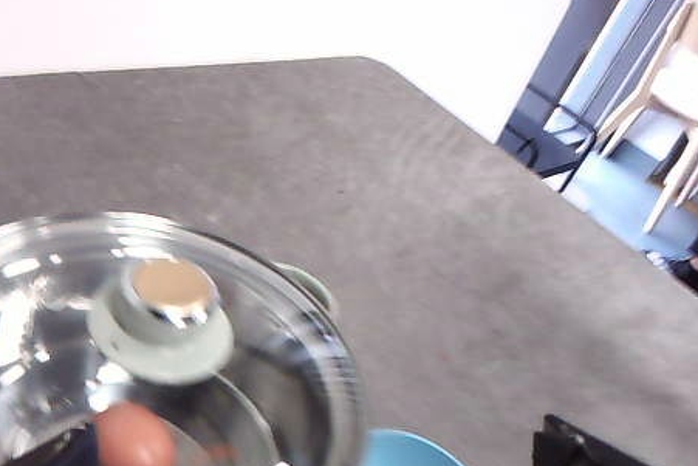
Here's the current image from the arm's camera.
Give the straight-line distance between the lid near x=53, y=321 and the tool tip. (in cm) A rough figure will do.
It measures 31 cm.
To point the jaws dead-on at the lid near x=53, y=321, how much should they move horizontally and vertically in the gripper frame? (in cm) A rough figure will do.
Move 15 cm to the left and 8 cm down.
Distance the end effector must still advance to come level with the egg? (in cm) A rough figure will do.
It's 23 cm.
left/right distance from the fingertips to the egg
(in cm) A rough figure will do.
Approximately 10 cm to the left.
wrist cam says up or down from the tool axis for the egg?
In the picture, down.
